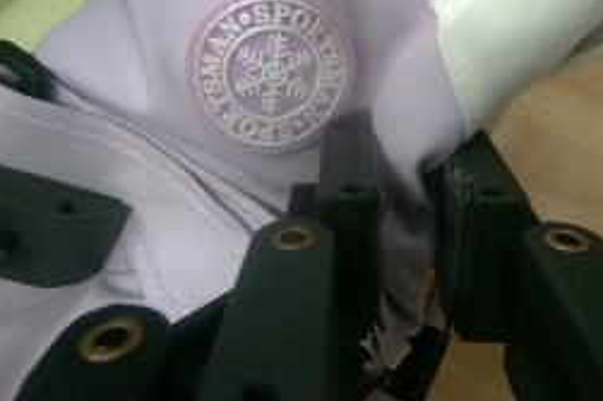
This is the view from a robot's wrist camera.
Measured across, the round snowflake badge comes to 3 centimeters.
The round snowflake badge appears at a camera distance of 9 centimeters.
